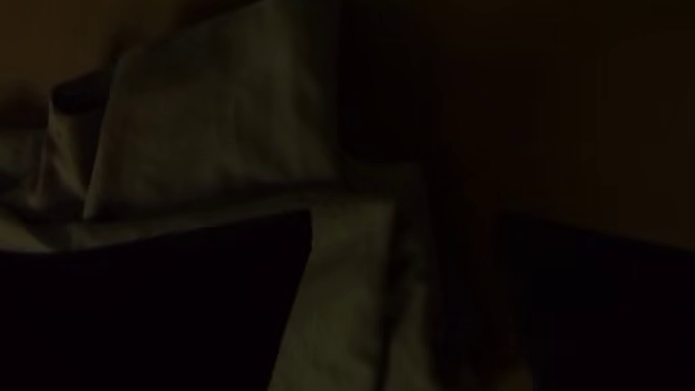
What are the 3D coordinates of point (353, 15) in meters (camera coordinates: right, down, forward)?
(0.001, -0.063, 0.151)

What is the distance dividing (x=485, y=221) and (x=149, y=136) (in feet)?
0.442

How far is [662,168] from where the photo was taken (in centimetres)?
14.7

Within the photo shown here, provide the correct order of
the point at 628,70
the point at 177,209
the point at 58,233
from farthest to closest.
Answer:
the point at 58,233 → the point at 177,209 → the point at 628,70

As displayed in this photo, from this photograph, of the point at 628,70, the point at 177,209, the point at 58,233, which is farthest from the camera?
the point at 58,233

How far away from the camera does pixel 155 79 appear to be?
0.151m

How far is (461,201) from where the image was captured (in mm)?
174

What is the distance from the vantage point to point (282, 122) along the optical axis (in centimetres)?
14.3

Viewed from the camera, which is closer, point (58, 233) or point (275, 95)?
point (275, 95)

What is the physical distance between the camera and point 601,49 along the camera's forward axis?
0.439ft

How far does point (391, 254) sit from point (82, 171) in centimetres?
14.4

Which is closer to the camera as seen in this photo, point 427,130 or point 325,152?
point 325,152

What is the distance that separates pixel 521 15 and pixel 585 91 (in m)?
0.037

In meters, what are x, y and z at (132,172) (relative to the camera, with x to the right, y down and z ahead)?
(-0.087, -0.006, 0.170)

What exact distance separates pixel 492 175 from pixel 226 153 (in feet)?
0.320

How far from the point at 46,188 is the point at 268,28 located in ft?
0.547

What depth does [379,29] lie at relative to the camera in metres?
0.151

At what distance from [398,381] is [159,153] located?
12.5 cm

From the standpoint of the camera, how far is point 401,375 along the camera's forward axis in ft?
0.541

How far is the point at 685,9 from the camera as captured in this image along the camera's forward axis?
0.387 ft

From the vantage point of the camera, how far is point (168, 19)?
0.169 m

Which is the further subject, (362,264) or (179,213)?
(179,213)

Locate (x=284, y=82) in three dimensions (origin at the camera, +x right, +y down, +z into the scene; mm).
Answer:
(-20, -35, 138)
